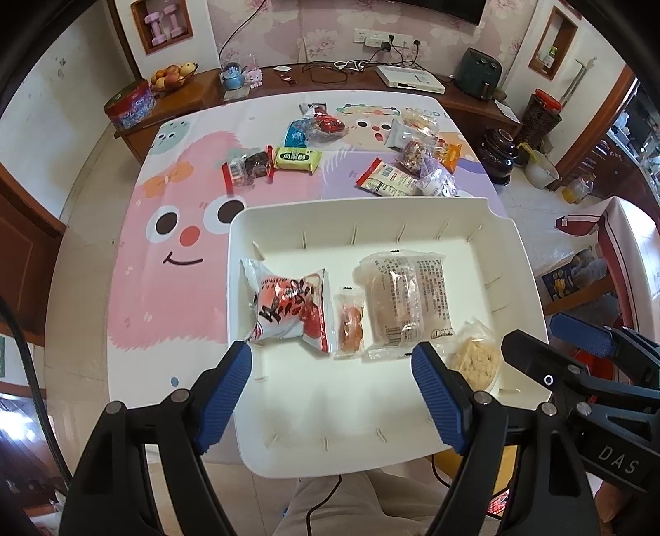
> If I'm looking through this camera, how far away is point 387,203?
24.5 centimetres
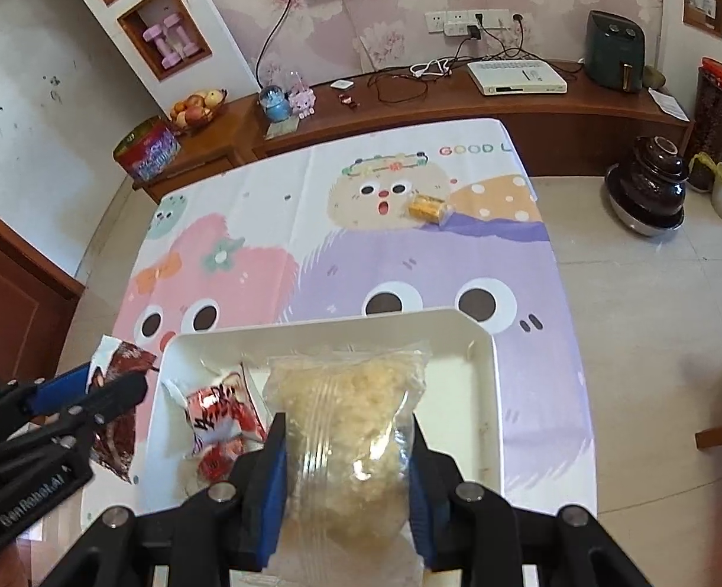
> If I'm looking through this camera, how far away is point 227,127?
116.5 centimetres
